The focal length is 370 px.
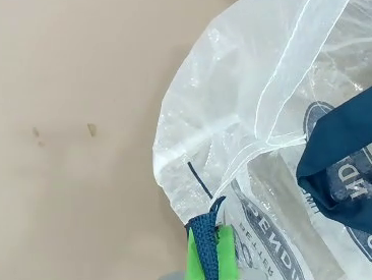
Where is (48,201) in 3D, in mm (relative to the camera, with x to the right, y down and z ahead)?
(-142, 61, 357)

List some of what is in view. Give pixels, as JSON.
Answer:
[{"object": "bag", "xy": [240, 75]}]

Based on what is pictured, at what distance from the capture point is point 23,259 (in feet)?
1.153

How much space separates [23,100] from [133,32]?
0.135 metres

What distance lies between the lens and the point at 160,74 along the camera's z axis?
373 millimetres

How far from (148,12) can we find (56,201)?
0.708 feet

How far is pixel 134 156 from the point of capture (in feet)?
1.207

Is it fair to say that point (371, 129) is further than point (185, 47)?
No

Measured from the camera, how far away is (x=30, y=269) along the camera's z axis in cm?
35.2

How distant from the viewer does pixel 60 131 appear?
36.1cm

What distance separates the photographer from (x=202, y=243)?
0.417ft

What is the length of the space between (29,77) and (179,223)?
0.218 metres

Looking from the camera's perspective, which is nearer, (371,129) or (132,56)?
(371,129)

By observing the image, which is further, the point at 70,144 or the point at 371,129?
the point at 70,144

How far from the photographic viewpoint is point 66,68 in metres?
0.363

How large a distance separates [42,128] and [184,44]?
0.558 feet

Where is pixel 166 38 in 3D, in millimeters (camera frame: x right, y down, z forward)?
(-22, -106, 374)

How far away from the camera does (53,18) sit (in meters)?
0.363
